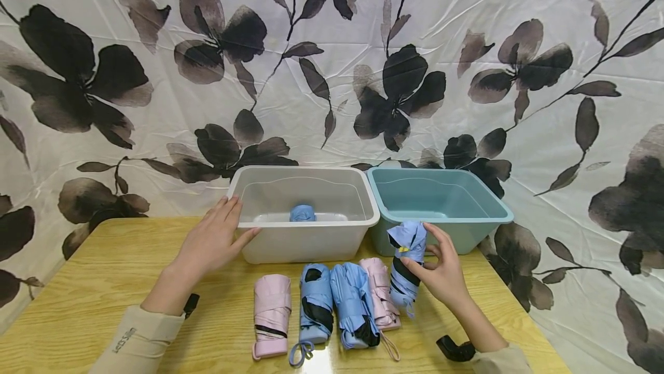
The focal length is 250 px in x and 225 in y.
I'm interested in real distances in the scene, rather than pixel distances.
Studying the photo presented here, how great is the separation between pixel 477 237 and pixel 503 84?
1.367 feet

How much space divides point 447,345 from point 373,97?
0.550m

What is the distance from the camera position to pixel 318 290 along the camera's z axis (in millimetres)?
508

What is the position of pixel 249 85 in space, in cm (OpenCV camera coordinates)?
(-18.6, -22.6, 51.2)

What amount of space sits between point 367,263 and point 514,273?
1.168 feet

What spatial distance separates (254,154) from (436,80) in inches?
18.43

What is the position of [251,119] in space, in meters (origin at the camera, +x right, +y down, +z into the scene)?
(-0.199, -0.163, 0.559)

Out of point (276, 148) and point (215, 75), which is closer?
point (215, 75)

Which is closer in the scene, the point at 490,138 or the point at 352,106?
the point at 352,106

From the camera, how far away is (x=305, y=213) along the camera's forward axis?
668 mm

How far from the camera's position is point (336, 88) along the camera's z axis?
0.548 m

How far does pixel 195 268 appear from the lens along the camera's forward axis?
0.379 meters

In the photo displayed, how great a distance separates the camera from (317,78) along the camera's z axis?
52.1 cm

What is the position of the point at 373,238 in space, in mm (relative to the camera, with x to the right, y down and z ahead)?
(87, 156, 674)

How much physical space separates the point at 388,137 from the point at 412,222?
0.277 meters

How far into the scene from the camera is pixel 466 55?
0.540 meters

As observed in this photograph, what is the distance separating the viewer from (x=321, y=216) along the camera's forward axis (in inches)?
29.70

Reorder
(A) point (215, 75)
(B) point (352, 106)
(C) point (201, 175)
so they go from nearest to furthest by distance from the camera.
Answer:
(A) point (215, 75)
(B) point (352, 106)
(C) point (201, 175)

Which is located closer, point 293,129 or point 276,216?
point 293,129

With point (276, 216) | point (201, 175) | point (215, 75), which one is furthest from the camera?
point (276, 216)

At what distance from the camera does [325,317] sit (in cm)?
46.4

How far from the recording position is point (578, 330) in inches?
18.41

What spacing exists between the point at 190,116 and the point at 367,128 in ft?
1.299
